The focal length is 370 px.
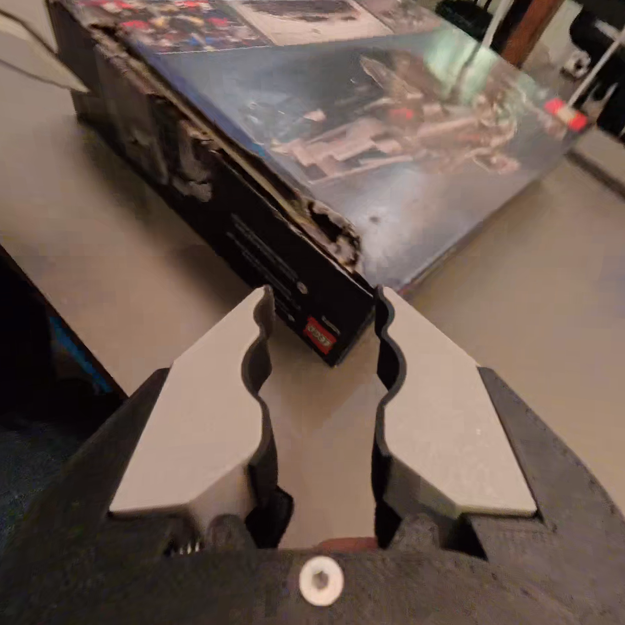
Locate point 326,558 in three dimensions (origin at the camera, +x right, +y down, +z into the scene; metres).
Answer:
(0.002, 0.035, 0.051)

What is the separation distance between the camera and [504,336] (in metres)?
0.266

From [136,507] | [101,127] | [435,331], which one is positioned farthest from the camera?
[101,127]

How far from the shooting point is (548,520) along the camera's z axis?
0.058 meters

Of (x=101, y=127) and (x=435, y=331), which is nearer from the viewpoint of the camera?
(x=435, y=331)

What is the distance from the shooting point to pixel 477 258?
1.019 ft

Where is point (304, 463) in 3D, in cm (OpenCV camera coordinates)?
(-0.3, 7.6, 18.0)

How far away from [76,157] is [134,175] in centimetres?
3.7

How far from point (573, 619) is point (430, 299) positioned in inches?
9.30

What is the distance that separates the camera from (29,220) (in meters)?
0.219

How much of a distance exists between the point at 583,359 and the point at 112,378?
0.321m

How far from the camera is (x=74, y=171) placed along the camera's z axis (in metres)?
0.248

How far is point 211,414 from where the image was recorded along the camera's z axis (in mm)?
79

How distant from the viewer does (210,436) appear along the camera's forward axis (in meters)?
0.074

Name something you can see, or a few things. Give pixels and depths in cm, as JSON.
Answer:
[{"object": "shiny metal screw", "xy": [320, 580], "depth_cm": 5.1}, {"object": "table", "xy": [529, 362], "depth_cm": 25.7}, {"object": "box", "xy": [362, 115], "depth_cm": 24.9}]

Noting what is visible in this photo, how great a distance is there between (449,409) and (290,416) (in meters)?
0.125

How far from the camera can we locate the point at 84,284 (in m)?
0.206

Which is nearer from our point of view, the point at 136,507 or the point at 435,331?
the point at 136,507
